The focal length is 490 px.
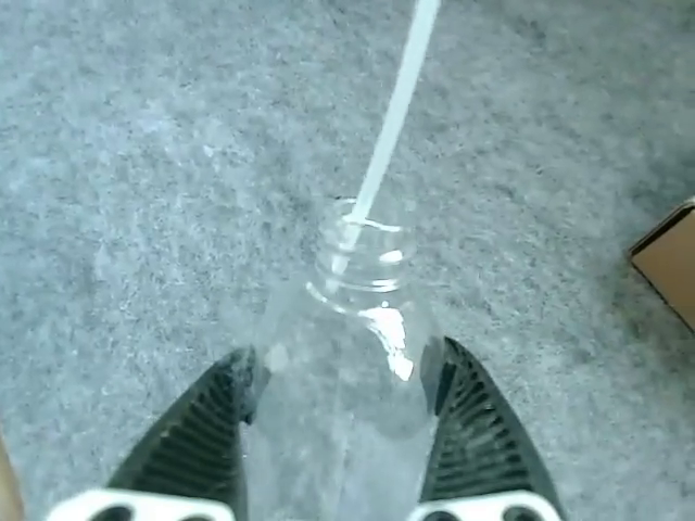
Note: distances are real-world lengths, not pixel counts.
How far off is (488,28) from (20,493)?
0.986 feet

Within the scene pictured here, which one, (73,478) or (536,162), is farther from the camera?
(536,162)

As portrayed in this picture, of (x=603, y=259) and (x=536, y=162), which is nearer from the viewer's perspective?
(x=603, y=259)

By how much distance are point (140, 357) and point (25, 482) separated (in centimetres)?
5.0

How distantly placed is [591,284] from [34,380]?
8.56 inches

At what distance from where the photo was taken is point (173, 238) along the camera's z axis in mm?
200

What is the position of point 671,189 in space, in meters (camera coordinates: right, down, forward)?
(0.152, -0.035, 0.239)

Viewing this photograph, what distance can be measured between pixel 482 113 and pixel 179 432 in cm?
21.4

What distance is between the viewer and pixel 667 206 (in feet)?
0.769

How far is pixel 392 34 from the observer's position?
26.9 centimetres

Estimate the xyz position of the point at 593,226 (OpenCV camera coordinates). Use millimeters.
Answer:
(106, -16, 224)

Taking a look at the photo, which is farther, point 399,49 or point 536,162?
point 399,49

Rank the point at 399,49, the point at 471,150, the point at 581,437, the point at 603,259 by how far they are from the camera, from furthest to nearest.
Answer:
the point at 399,49 → the point at 471,150 → the point at 603,259 → the point at 581,437

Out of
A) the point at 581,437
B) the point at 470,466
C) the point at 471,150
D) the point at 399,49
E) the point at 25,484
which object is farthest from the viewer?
the point at 399,49

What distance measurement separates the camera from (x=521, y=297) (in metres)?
0.204

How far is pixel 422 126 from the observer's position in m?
0.241

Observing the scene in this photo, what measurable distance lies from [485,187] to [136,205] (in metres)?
0.154

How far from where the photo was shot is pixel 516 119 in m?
0.249

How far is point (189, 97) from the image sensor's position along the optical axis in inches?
9.23

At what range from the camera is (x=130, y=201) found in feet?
0.673

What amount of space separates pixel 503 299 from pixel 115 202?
0.544 ft

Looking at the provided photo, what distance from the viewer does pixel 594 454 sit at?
0.585ft

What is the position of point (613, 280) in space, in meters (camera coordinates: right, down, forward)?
(0.109, 0.009, 0.212)
